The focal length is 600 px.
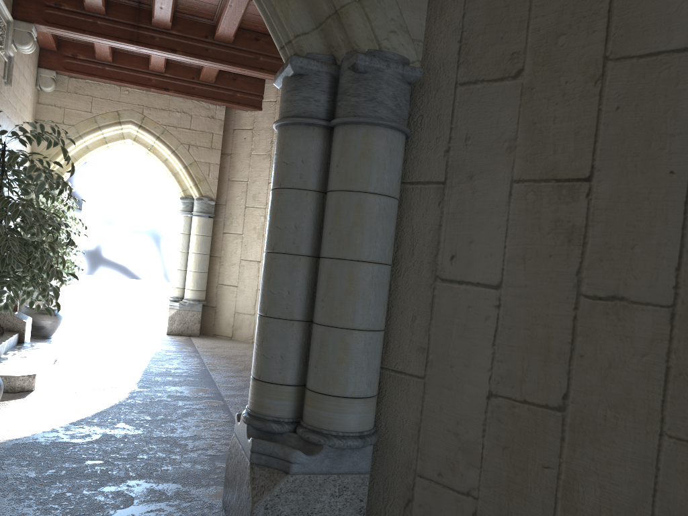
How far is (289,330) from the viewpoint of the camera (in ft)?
6.92

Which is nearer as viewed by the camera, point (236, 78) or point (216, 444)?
point (216, 444)

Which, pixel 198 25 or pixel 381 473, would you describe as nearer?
pixel 381 473

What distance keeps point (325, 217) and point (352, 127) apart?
32cm

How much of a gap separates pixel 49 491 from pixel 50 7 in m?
4.72

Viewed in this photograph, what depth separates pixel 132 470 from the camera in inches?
108

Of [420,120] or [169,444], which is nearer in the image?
[420,120]

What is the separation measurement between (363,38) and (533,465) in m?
1.47

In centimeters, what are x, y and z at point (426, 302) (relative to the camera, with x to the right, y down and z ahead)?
(29, 6, 208)

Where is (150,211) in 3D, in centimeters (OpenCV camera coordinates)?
(-295, -112, 907)

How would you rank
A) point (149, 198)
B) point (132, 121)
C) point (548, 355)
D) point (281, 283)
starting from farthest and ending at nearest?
point (149, 198) > point (132, 121) > point (281, 283) > point (548, 355)

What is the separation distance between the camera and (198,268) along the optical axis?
24.6 feet

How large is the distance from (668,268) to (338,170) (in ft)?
3.45

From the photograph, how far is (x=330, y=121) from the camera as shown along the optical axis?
2.11 meters

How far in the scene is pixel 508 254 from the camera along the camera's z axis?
6.17 ft

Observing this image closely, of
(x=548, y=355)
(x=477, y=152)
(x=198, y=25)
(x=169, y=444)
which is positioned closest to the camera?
(x=548, y=355)

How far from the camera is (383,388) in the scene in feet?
7.17

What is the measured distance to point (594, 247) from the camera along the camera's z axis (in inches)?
67.0

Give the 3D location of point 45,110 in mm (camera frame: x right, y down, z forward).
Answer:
(-3446, -2022, 6867)

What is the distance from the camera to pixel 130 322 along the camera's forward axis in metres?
8.25

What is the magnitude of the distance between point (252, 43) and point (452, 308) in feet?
16.0

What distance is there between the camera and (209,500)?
2500 millimetres

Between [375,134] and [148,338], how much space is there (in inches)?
222
